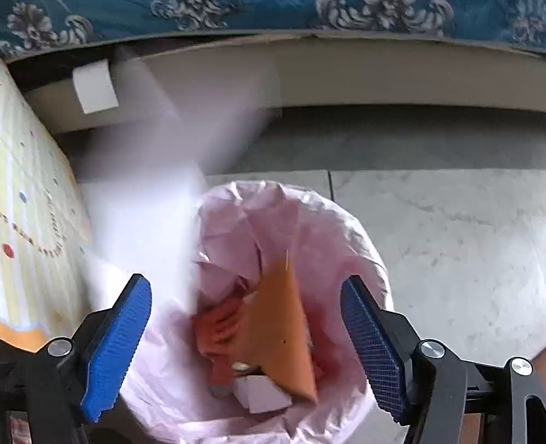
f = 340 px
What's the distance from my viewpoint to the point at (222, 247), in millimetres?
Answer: roughly 378 mm
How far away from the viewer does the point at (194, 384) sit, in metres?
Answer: roughly 0.364 m
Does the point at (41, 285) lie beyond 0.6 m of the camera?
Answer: no
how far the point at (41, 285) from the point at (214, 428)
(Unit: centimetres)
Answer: roughly 20.2 cm
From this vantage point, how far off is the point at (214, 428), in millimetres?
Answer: roughly 246 mm
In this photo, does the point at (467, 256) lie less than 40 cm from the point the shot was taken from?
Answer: no
